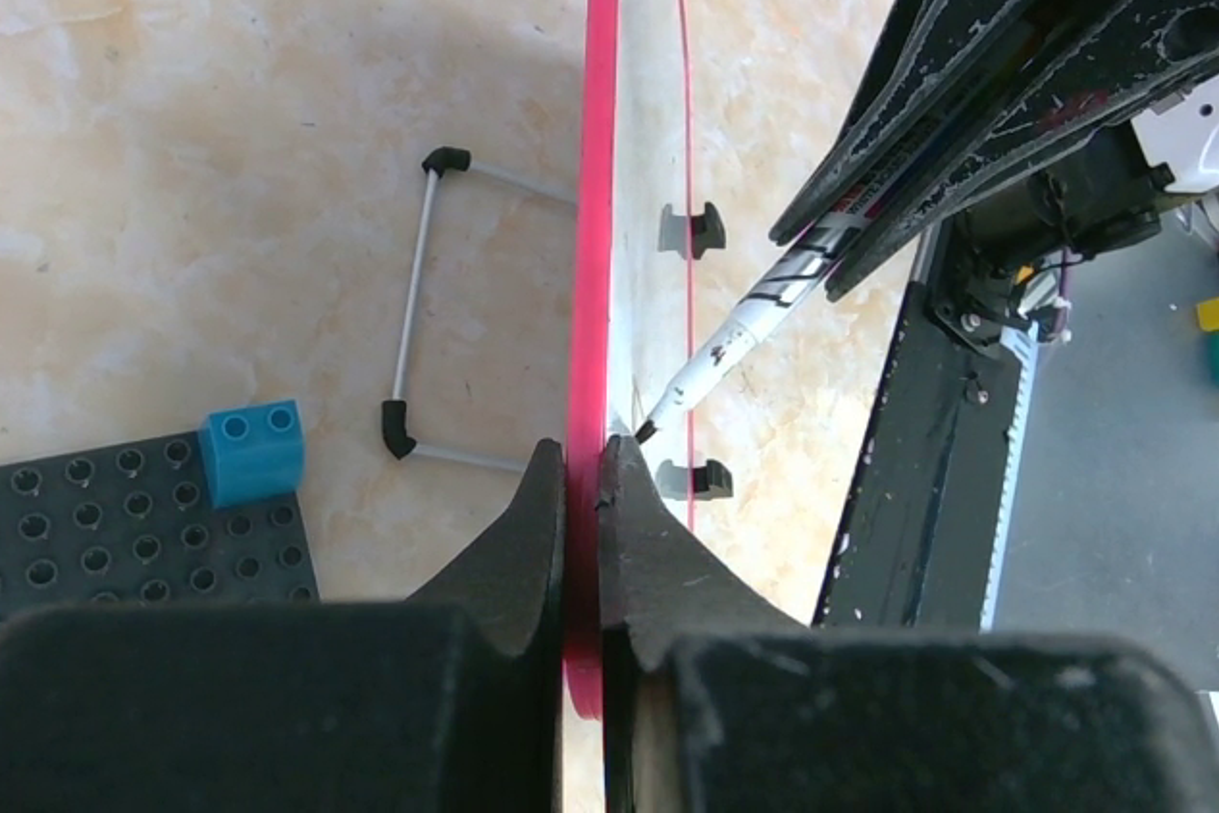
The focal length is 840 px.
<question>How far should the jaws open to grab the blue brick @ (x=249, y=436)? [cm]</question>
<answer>3.4 cm.</answer>
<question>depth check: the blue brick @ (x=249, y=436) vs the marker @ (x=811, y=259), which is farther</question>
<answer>The blue brick.</answer>
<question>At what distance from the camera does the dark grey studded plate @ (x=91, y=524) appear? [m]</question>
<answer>0.289 m.</answer>
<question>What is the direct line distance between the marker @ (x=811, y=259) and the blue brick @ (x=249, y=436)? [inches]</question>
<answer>8.3 in.</answer>
